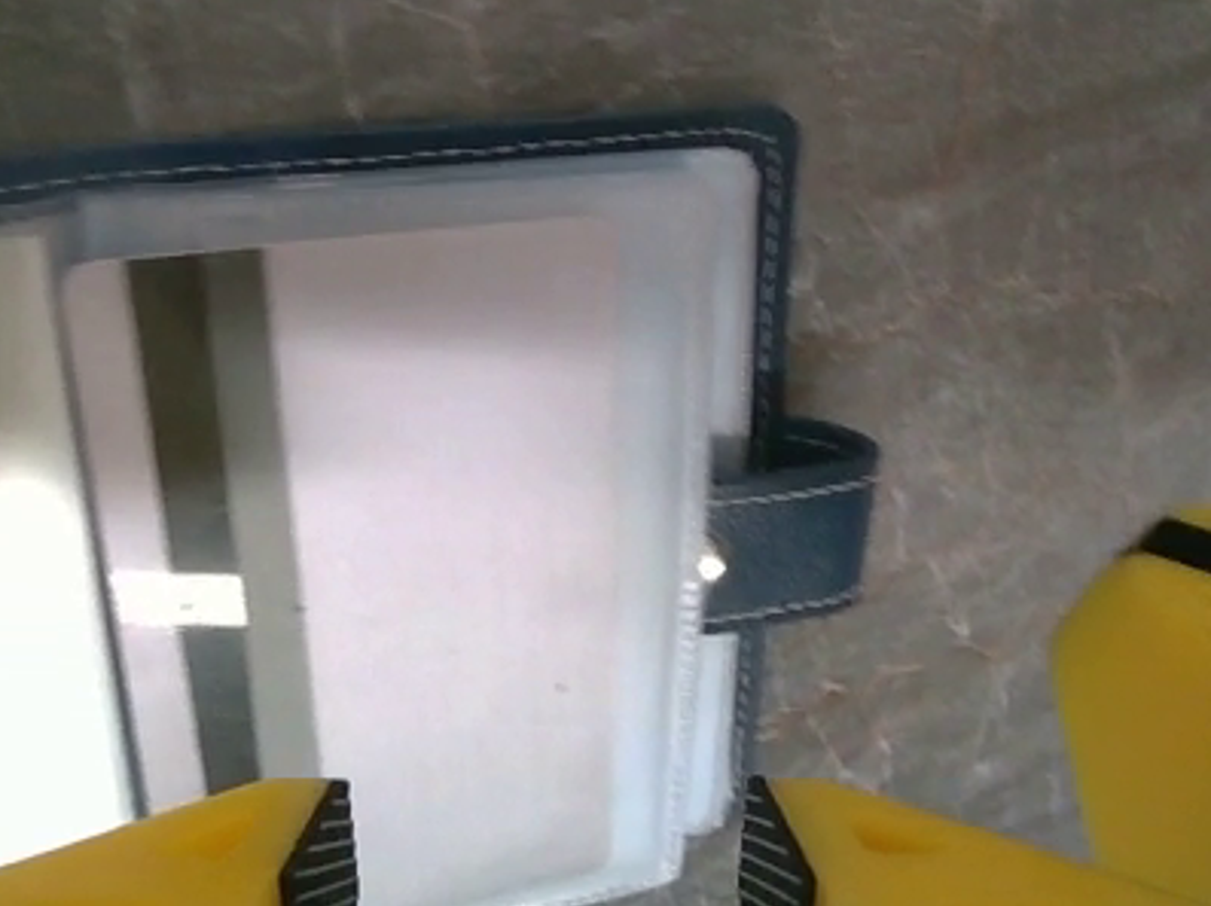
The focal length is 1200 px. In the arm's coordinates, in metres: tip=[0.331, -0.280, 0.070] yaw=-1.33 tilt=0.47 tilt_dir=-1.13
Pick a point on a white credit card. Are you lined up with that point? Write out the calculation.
White credit card: pixel (440, 541)
Going straight down, the gripper lands at: (366, 579)
Gap right in the image ≈ 0.008 m
Gap up in the image ≈ 0.002 m
Image right, in the arm's axes = (cos(yaw), sin(yaw)) = (cos(-1.33), sin(-1.33)) = (0.238, -0.971)
Image up, in the arm's axes = (-sin(yaw), cos(yaw)) = (0.971, 0.238)
Move = gap right · image right + gap up · image up = 0.008 · (0.238, -0.971) + 0.002 · (0.971, 0.238) = (0.004, -0.007) m
Goal = tip + move = (0.331, -0.280) + (0.004, -0.007) = (0.335, -0.287) m
Length of the move = √(0.004² + (-0.007)²) = 0.008 m
Lined up (within 0.02 m)? 0.008 < 0.02, so yes
